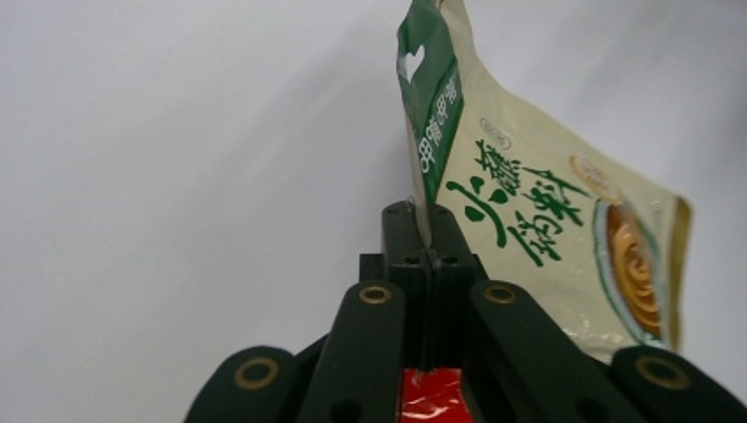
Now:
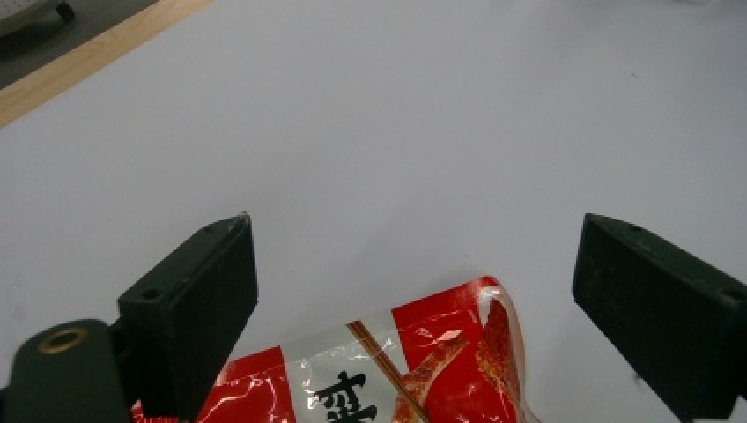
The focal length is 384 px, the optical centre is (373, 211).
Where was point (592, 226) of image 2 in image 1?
on the gripper
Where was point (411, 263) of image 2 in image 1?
hidden
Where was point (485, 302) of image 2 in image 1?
hidden
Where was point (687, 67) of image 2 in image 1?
[730, 41]
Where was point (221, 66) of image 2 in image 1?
out of view
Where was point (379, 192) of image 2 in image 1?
[345, 195]
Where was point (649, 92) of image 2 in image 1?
[685, 72]
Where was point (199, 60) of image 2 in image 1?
out of view
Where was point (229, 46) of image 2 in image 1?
out of view
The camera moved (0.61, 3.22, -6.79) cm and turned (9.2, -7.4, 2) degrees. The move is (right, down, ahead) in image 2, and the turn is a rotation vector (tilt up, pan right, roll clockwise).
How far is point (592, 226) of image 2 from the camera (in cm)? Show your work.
Match in image 1: it moves with the camera, so can't triangulate
Estimated depth ≈ 8.8 cm
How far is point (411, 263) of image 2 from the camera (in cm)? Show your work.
Match in image 1: hidden, so can't triangulate
Estimated depth ≈ 21.7 cm
